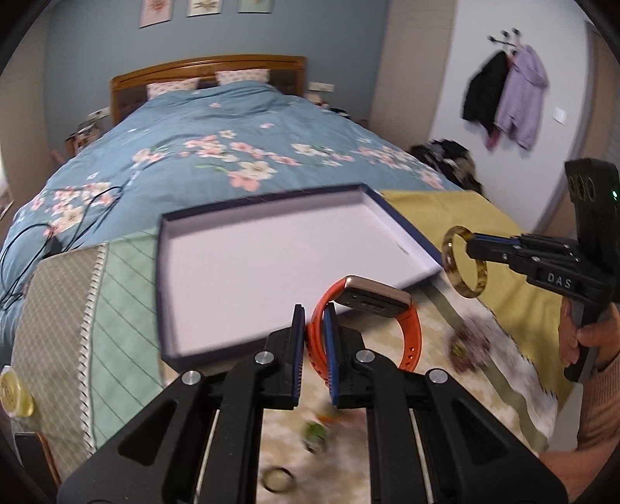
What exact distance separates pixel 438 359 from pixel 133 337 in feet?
0.952

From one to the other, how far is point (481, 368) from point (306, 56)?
2.505m

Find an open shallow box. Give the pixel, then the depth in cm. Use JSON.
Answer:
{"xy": [271, 256], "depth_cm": 26.6}

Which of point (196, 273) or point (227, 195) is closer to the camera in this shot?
point (196, 273)

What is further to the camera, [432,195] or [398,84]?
[398,84]

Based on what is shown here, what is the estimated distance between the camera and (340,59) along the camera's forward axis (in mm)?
1829

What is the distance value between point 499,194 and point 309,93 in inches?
75.88

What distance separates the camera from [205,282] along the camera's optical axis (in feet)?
0.741

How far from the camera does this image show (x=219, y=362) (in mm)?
165

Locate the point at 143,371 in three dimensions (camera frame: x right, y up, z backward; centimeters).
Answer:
(-14.3, -10.3, -14.4)

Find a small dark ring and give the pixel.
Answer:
[277, 479]

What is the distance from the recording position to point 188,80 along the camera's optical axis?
53.90 inches

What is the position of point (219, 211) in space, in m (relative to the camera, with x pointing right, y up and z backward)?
(-0.120, 0.050, -0.287)

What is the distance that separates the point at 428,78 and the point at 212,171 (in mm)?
2049

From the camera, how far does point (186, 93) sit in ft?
4.378

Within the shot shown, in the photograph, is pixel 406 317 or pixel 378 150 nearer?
pixel 406 317

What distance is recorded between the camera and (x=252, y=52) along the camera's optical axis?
5.020 feet

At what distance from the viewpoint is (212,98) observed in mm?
1359

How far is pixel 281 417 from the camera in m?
0.144
